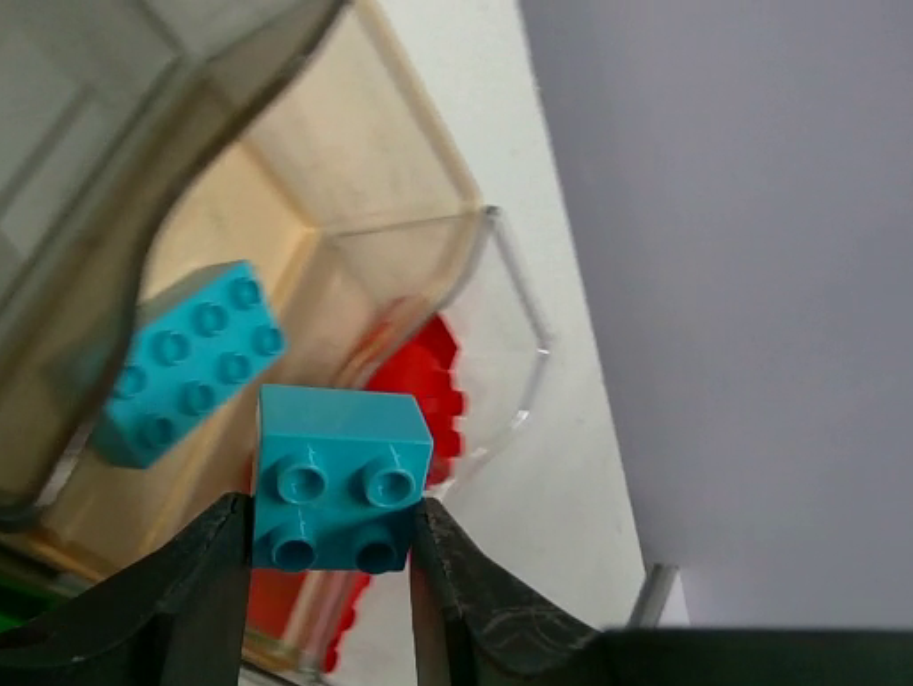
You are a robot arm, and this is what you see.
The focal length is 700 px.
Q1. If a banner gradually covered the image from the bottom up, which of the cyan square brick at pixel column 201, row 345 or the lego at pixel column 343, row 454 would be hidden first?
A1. The lego

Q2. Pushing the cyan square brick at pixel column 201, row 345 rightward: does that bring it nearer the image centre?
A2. Yes

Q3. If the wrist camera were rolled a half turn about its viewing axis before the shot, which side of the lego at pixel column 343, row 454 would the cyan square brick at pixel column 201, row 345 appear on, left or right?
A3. Right

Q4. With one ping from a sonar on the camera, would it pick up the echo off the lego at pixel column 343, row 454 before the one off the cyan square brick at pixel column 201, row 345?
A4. Yes

